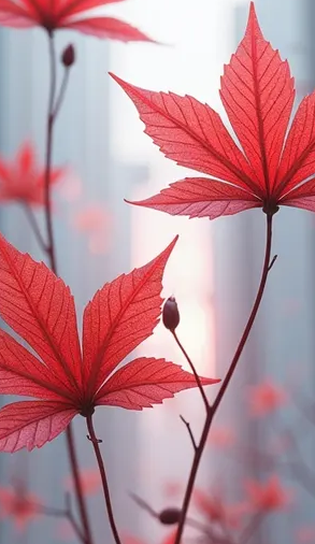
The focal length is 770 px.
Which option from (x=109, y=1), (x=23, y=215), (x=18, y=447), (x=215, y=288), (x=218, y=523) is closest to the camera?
(x=18, y=447)

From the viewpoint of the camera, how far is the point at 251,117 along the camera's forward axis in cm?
27

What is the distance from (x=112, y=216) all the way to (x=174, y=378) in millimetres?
2516

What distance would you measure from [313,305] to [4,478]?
88cm

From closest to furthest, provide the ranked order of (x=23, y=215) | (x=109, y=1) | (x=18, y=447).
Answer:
(x=18, y=447) → (x=109, y=1) → (x=23, y=215)

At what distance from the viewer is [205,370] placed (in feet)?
7.14

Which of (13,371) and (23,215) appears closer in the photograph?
(13,371)

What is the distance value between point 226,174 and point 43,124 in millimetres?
2144

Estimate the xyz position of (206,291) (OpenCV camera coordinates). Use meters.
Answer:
(0.18, 0.07, 2.81)

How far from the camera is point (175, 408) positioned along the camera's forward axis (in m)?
2.20

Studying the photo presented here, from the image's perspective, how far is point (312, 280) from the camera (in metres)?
2.04

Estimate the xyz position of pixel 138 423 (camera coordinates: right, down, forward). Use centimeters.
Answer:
(-10, 75, 385)

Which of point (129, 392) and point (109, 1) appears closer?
point (129, 392)

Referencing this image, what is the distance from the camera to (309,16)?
192 cm

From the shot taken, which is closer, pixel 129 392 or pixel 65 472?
pixel 129 392

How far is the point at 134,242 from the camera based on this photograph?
9.19 feet

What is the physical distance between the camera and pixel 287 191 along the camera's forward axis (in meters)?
0.28

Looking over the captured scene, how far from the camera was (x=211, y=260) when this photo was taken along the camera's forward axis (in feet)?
11.1

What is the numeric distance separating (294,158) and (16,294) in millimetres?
108

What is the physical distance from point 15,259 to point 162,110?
0.07 meters

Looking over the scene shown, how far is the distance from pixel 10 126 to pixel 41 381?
71.1 inches

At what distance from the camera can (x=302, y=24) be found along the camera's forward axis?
6.94 ft

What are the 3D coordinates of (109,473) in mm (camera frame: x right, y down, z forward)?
(-184, 767, 2948)
